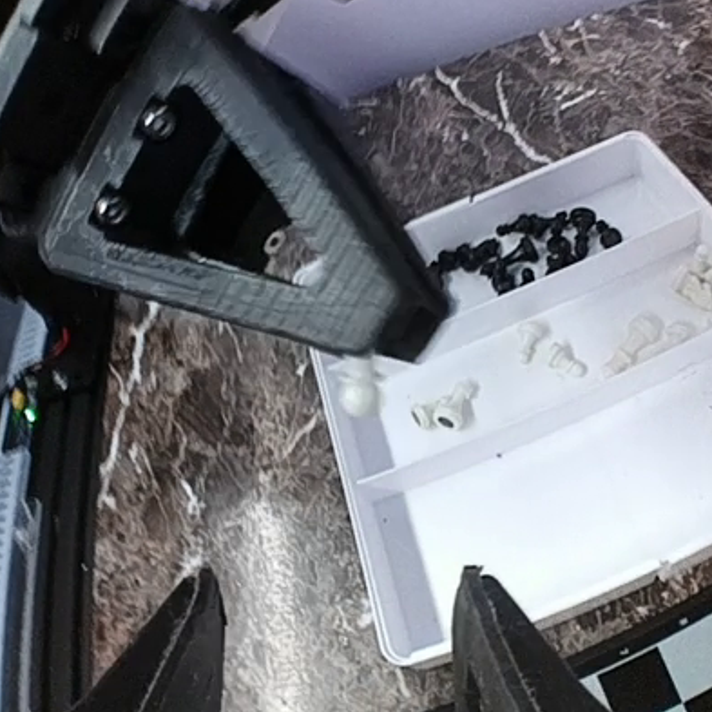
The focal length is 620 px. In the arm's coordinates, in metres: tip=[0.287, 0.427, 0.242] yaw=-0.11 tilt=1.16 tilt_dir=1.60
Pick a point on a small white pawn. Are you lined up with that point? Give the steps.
Small white pawn: at (531, 334)
Going straight down, the gripper lands at: (481, 678)
Gap right in the image: about 0.053 m
Gap up in the image: about 0.196 m
Image right, in the arm's axes = (cos(yaw), sin(yaw)) = (cos(-0.11), sin(-0.11)) = (0.994, -0.110)
Image up, in the arm's axes = (-sin(yaw), cos(yaw)) = (0.110, 0.994)
Move = gap right * image right + gap up * image up = 0.053 * (0.994, -0.110) + 0.196 * (0.110, 0.994) = (0.074, 0.189) m
Goal = tip + move = (0.287, 0.427) + (0.074, 0.189) = (0.361, 0.616) m
Distance to move = sqrt(0.074^2 + 0.189^2) = 0.203 m
Lined up (within 0.02 m)? 0.203 >= 0.02, so no
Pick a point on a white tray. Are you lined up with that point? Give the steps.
White tray: at (584, 488)
Going straight down, the gripper lands at: (481, 678)
Gap right in the image: about 0.065 m
Gap up in the image: about 0.094 m
Image right, in the arm's axes = (cos(yaw), sin(yaw)) = (cos(-0.11), sin(-0.11)) = (0.994, -0.110)
Image up, in the arm's axes = (-sin(yaw), cos(yaw)) = (0.110, 0.994)
Move = gap right * image right + gap up * image up = 0.065 * (0.994, -0.110) + 0.094 * (0.110, 0.994) = (0.075, 0.086) m
Goal = tip + move = (0.287, 0.427) + (0.075, 0.086) = (0.362, 0.513) m
Distance to move = sqrt(0.075^2 + 0.086^2) = 0.114 m
Lined up (within 0.02 m)? 0.114 >= 0.02, so no
